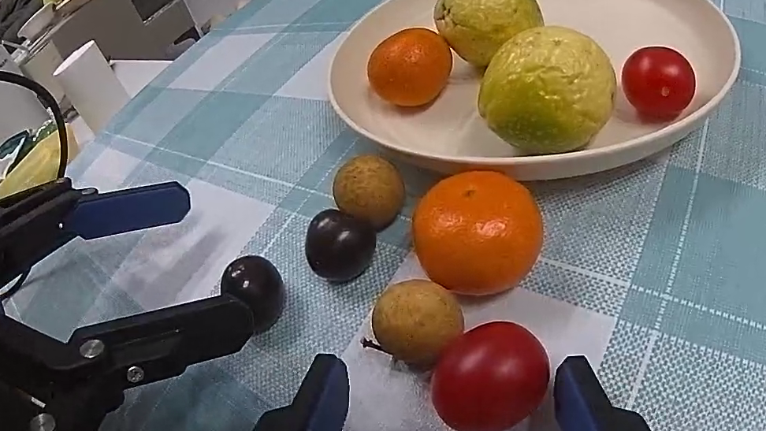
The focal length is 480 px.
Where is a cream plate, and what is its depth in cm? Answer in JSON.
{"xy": [625, 5], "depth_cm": 24.0}
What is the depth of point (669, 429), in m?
0.116
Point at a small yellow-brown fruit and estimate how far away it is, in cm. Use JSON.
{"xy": [367, 187], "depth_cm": 16.7}
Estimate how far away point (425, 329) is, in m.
0.131
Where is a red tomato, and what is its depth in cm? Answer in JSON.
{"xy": [489, 379], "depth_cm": 11.1}
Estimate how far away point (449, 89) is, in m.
0.226
